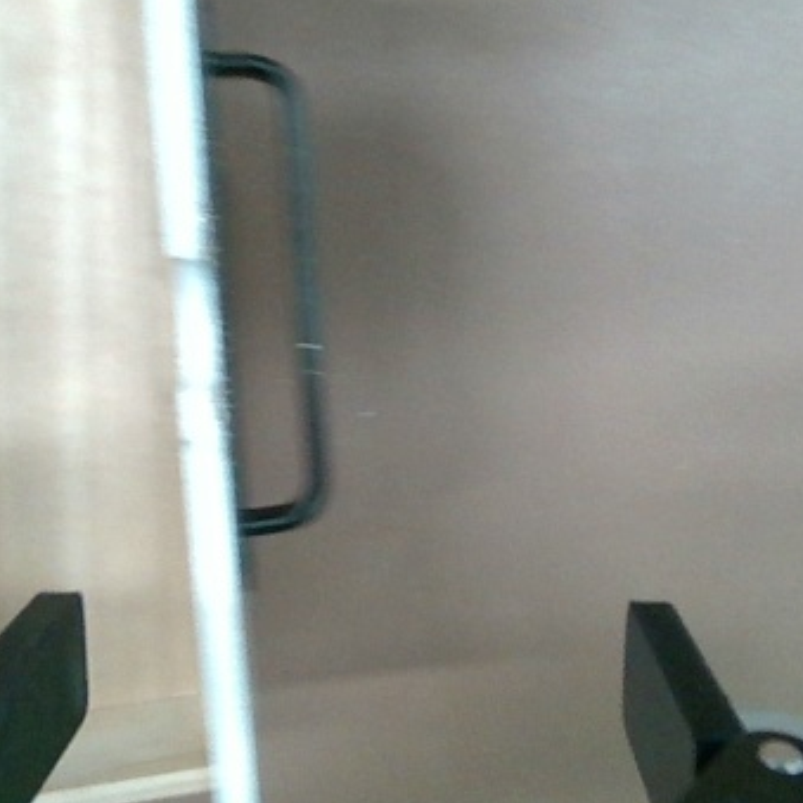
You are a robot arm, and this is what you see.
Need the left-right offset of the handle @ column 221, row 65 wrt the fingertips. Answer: 7.0 centimetres left
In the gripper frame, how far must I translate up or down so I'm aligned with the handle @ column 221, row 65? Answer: 14.2 centimetres up
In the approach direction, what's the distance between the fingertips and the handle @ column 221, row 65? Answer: about 22.7 centimetres
